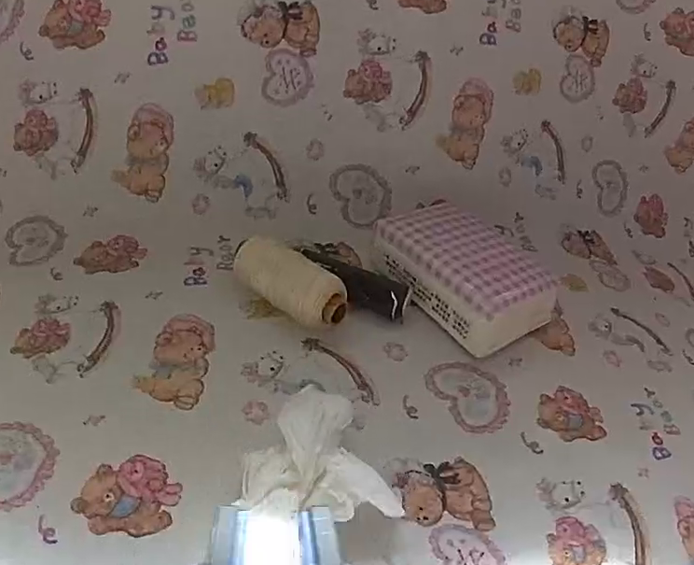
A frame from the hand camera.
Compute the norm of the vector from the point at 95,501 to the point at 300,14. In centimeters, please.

23.0 centimeters

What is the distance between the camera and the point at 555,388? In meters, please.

0.226 meters

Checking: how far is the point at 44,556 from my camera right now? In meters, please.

0.135 meters

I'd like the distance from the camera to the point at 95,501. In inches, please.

6.0 inches

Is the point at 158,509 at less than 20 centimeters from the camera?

yes

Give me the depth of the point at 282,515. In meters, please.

0.154 meters

